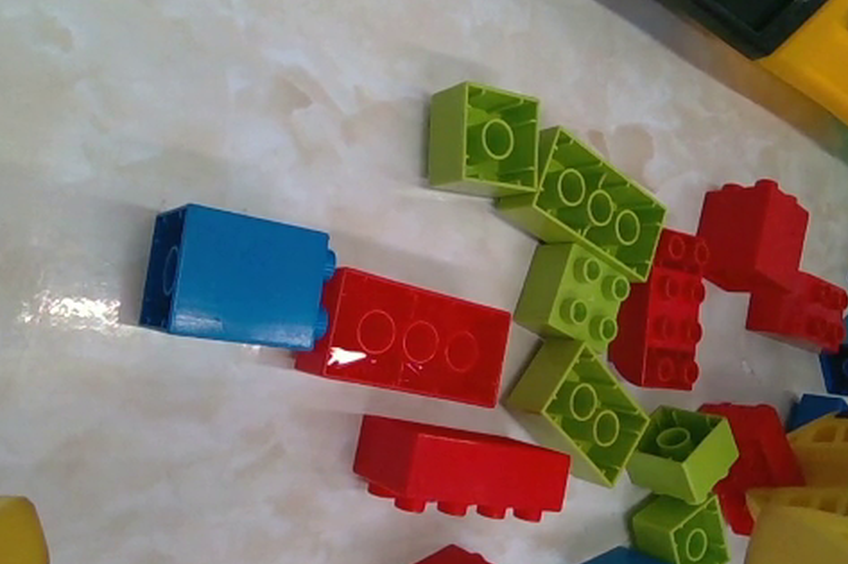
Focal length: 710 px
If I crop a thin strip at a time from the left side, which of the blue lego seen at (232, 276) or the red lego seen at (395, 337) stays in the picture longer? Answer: the red lego
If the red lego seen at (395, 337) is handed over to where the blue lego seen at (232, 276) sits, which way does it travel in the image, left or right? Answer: left
